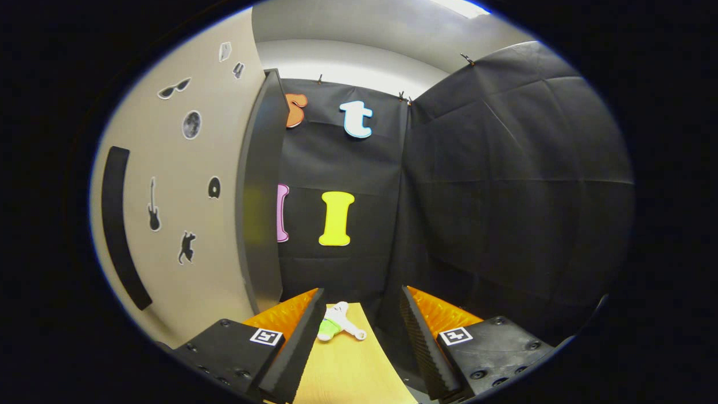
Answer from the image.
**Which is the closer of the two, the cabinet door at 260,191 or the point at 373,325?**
the cabinet door at 260,191

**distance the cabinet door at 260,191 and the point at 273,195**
13 centimetres

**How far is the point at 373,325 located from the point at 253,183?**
125 centimetres

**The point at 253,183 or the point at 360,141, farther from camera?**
the point at 360,141

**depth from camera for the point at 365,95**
94 centimetres

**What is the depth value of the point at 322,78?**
88 centimetres

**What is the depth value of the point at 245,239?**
35 centimetres

